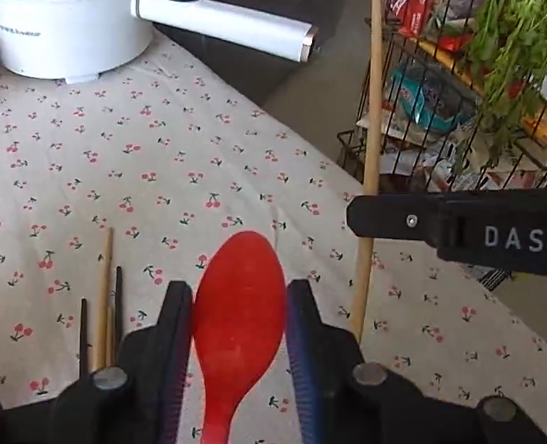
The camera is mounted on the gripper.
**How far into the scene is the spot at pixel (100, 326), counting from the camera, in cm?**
27.3

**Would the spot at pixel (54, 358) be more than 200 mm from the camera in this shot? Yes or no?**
yes

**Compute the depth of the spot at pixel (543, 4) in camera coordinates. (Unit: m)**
0.260

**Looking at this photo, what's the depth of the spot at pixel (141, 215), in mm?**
356

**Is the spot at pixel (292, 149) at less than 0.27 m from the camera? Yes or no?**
no

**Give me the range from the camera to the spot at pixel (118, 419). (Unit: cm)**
7.3

